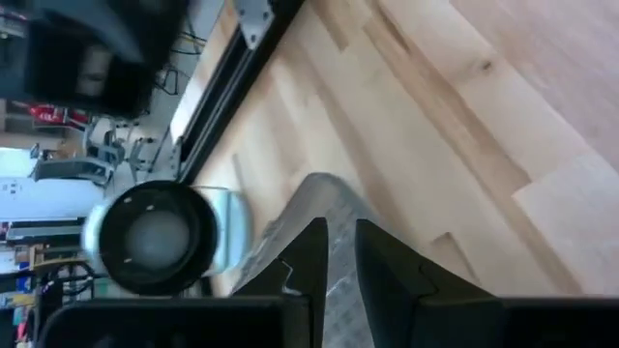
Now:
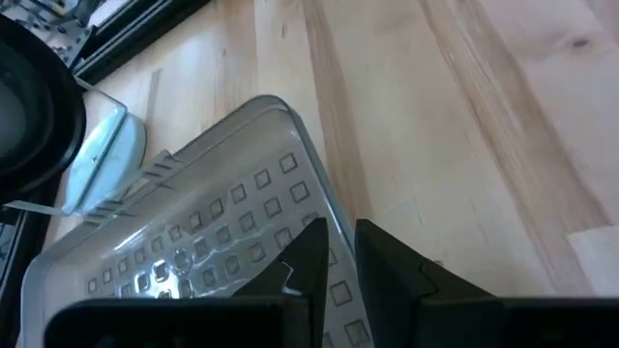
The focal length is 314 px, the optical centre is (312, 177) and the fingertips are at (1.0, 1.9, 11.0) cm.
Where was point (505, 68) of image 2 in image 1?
[449, 95]
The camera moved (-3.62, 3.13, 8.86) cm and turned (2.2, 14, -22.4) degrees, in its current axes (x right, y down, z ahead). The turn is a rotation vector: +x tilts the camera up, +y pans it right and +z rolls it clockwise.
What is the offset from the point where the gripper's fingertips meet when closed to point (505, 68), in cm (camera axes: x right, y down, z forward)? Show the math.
Same point in image 1: (449, 95)
Lens distortion: small
With the camera's turn undone = (449, 95) rotated by (-2.2, -14, 22.4) degrees = (382, 153)
Disparity in x = 382 - 505 = -123 px
Pixels from centre = 382 - 312 = 70 px
Depth = (focal length * move right - pixels from centre * move ahead) / disparity = (314 * (-3.62) - 70 * 8.86) / (-123) = (-1136.68 - 620.2) / (-123) = -1756.88 / (-123) = 14.3 cm
Right of the camera = (x - centre x) * depth / focal length = (505 - 312) * 14.3 / 314 = 8.8 cm
Down from the camera = (y - centre y) * depth / focal length = (68 - 177) * 14.3 / 314 = -5.0 cm
Offset = (right, down, depth) - fingertips = (8.8, -5.0, 14.3) - (1.0, 1.9, 11.0) = (7.8, -6.9, 3.3) cm
Between the fingers? no
